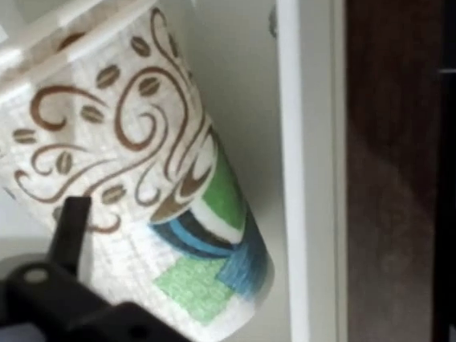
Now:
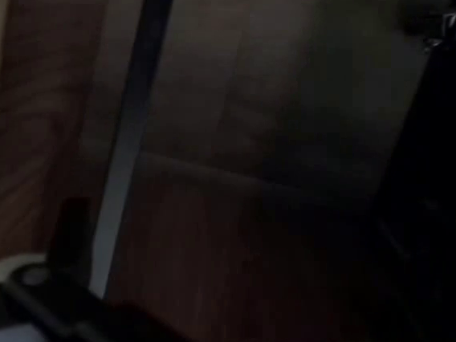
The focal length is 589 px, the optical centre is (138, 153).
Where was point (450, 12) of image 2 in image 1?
out of view
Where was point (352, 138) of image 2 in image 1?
out of view
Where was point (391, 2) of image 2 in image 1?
out of view
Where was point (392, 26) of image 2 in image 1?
out of view
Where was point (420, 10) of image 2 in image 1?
out of view
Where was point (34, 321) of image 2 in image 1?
on the gripper
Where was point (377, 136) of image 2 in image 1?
out of view
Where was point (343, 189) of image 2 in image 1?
out of view
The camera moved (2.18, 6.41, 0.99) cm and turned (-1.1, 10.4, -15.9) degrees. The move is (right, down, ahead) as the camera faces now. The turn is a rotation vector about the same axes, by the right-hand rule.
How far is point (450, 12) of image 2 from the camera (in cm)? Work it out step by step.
Match in image 1: out of view, so can't triangulate
Estimated depth ≈ 80.4 cm
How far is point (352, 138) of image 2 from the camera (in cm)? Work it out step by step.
Match in image 1: out of view, so can't triangulate
Estimated depth ≈ 96.0 cm
